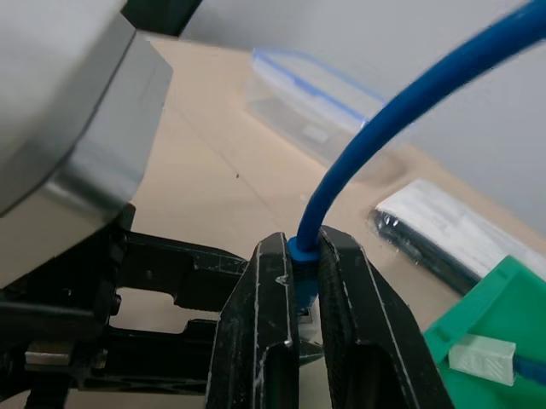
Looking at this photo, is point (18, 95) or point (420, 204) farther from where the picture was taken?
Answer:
point (420, 204)
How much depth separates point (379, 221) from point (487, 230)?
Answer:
approximately 6.2 cm
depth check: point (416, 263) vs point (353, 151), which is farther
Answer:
point (416, 263)
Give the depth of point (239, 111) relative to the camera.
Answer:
approximately 45.4 cm
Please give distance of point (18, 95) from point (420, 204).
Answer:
approximately 41.5 cm
